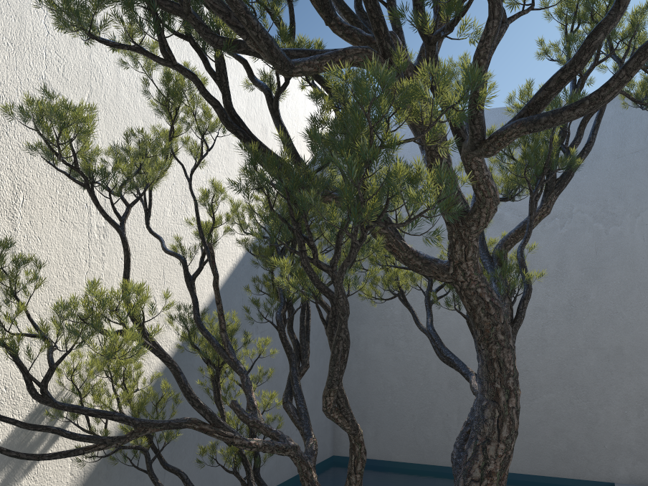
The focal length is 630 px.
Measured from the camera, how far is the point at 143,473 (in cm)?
298

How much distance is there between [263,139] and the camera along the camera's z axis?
4.25m

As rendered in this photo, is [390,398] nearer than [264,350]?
No

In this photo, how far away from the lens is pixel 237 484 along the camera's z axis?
3751mm

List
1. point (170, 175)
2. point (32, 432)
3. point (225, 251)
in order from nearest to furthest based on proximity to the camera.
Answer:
point (32, 432) → point (170, 175) → point (225, 251)

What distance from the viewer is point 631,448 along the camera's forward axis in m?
4.27

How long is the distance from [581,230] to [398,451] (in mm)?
2185

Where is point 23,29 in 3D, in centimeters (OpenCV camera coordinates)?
(-114, -81, 252)

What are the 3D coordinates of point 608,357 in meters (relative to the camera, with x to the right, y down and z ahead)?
(2.01, 0.81, 4.40)

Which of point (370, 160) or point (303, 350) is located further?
point (303, 350)

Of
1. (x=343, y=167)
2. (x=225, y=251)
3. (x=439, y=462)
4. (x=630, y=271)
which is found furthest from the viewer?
(x=439, y=462)

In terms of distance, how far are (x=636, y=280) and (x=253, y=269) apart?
2.66 metres

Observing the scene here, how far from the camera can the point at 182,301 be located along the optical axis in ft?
11.0

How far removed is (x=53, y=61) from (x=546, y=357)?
3.67 metres

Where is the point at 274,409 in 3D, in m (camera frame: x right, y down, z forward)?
(-0.34, 1.13, 4.22)

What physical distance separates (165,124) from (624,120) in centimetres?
319

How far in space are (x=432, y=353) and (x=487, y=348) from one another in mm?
3018

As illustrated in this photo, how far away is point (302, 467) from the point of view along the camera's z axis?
2.05 m

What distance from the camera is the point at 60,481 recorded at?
99.5 inches

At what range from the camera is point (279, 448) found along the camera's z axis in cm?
204

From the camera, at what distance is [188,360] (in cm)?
336

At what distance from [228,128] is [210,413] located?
0.85 metres
